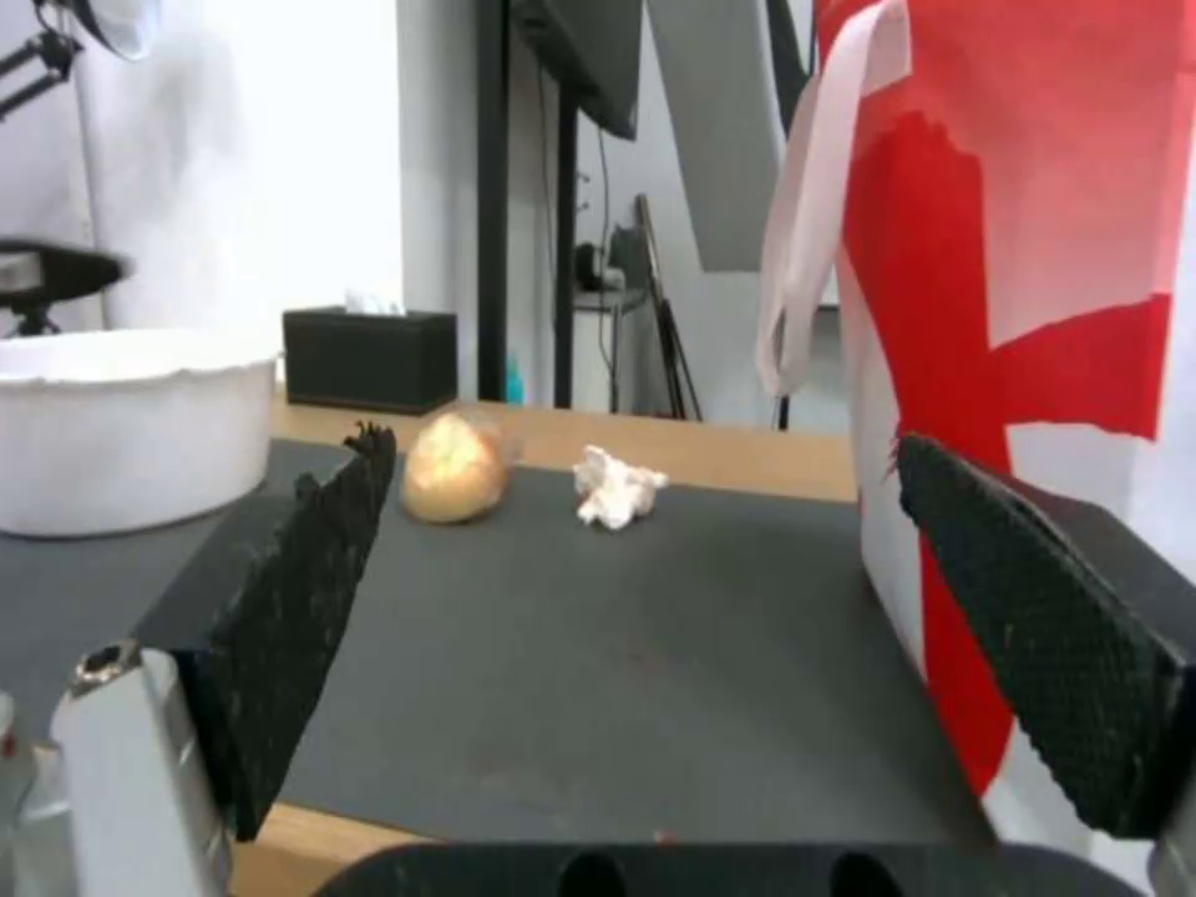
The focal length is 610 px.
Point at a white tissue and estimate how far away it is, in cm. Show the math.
Location: (617, 490)
Opposite edges: (574, 478), (650, 509)
Size in pixels = sqrt((650 - 574)^2 + (509 - 478)^2) = 82 px
Actual size: about 6.8 cm
Depth = focal length * actual size / size in pixels = 610 * 6.8 / 82 = 50.6 cm
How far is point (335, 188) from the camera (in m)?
0.898
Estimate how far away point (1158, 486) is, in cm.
15.8
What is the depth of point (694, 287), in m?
3.041
